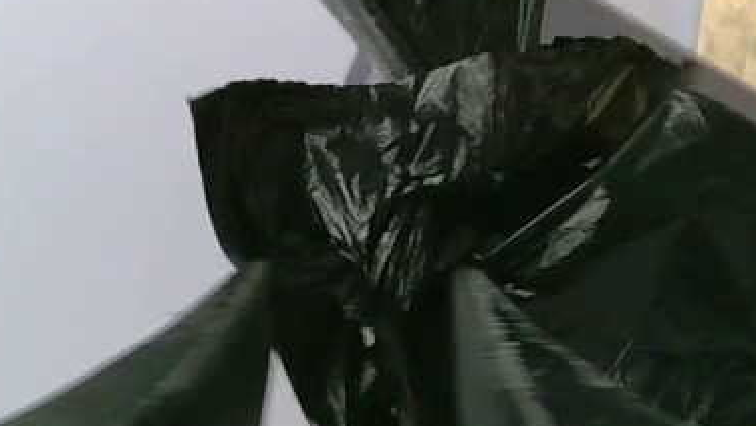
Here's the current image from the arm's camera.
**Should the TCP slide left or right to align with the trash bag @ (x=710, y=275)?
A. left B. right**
B

